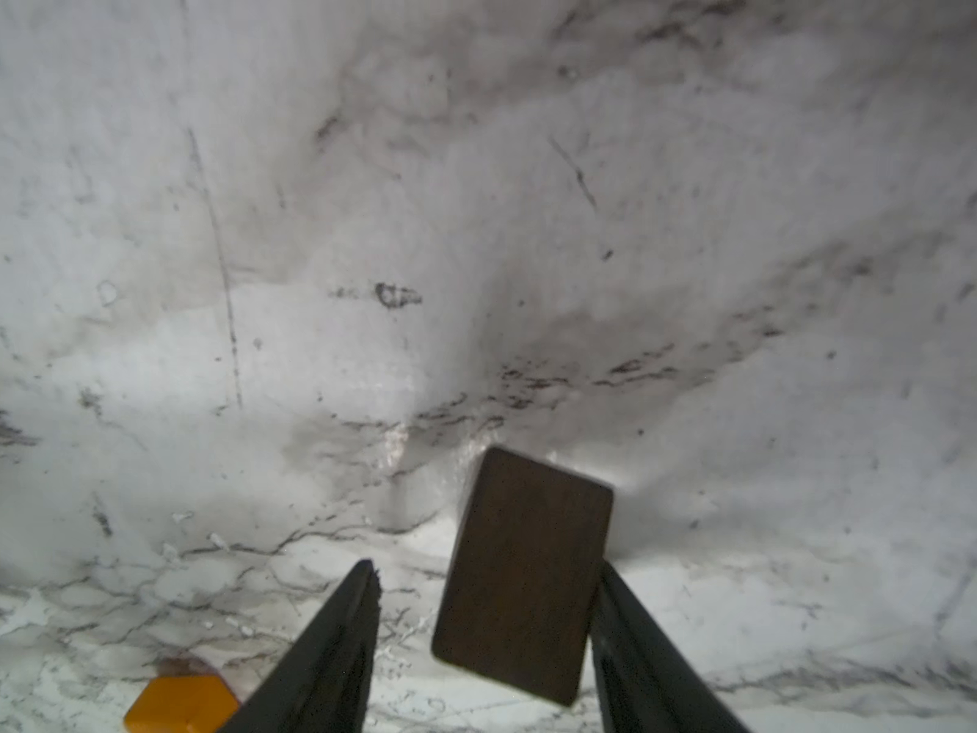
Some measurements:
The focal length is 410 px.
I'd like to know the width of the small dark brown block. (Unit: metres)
0.030 metres
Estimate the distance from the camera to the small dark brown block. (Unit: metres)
0.085 metres
